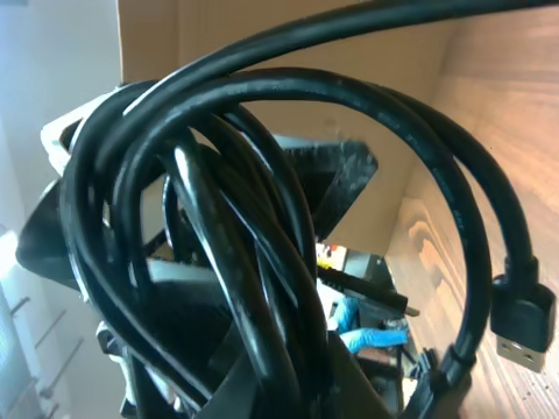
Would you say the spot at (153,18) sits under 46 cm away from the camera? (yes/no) no
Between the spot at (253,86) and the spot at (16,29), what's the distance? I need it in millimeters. ~2701 mm
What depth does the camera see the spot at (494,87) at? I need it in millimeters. ~591 mm
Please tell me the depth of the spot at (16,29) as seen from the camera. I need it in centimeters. ~215.4 cm
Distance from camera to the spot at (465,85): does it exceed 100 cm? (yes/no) no
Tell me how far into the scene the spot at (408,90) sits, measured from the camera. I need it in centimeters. ~85.6 cm
